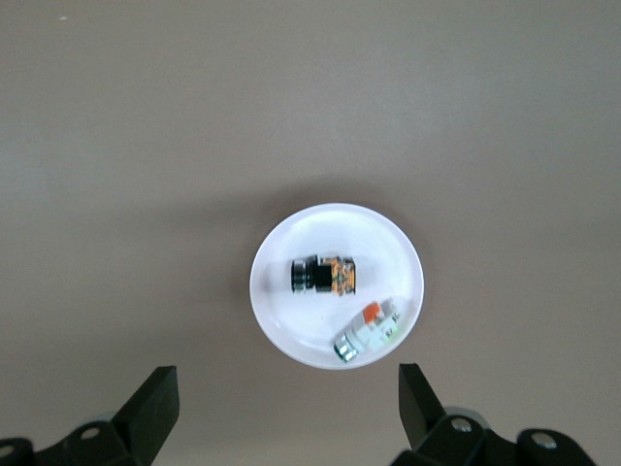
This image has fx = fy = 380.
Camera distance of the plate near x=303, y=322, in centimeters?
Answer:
42.6 centimeters
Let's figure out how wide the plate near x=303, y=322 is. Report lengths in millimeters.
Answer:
187 millimeters
